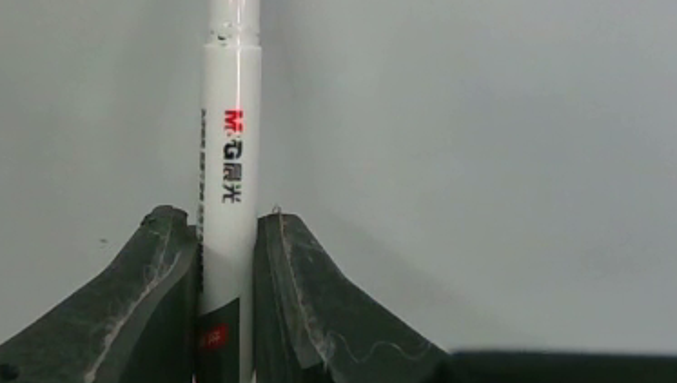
Between the spot at (x=69, y=115) and the spot at (x=106, y=340), what's closest to the camera?
The spot at (x=106, y=340).
Now determine: the spot at (x=135, y=296) or the spot at (x=512, y=6), which is farther from the camera?
The spot at (x=512, y=6).
Which sits in front relative to the camera, the spot at (x=113, y=48) or the spot at (x=20, y=198)?
The spot at (x=113, y=48).
what is distance of the spot at (x=187, y=93) to the camera
16.3 centimeters.
